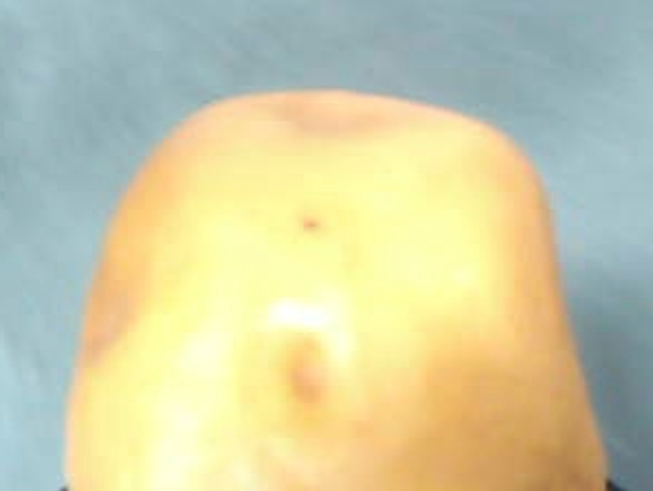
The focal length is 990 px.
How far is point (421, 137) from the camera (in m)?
0.117
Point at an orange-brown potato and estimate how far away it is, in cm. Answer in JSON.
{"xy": [341, 474], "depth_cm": 9.8}
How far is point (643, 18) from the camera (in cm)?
27.3
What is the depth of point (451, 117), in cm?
12.3
